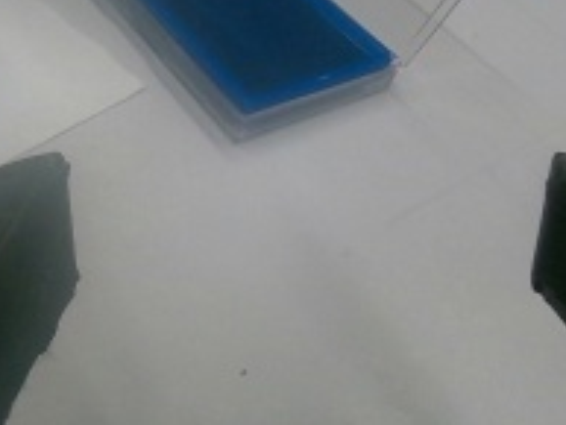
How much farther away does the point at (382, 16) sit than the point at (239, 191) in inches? 3.3
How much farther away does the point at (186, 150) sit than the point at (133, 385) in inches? 2.3
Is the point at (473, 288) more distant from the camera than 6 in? Yep.
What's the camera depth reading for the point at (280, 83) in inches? 9.5
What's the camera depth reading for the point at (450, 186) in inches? 9.9
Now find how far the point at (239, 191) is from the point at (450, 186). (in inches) 3.4
